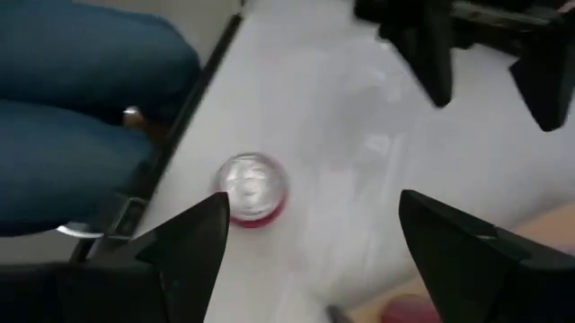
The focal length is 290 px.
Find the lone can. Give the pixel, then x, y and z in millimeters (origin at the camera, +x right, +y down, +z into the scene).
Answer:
(252, 189), at (-28, 23, 238)

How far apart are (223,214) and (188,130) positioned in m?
0.303

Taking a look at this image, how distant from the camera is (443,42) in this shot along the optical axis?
168 mm

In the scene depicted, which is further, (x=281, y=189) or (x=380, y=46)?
(x=380, y=46)

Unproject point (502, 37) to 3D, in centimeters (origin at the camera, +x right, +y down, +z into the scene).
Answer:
(16.5, -9.5, 22.1)

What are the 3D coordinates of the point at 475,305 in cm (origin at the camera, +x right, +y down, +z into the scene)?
(4.8, 3.7, 7.3)

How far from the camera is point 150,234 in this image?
0.071 m

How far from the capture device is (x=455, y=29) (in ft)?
0.728

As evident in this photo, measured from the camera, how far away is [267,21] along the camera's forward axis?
42.5 cm

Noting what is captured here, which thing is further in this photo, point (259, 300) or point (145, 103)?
point (145, 103)

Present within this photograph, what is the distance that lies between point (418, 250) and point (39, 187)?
0.369m

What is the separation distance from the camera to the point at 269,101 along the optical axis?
389 mm

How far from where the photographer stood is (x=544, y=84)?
18.3 centimetres

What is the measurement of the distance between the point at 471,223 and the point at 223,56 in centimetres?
37.8

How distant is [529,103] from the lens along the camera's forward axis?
18.9 centimetres

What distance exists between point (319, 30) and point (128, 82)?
27.9 cm

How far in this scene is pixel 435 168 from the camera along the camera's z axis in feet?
1.247
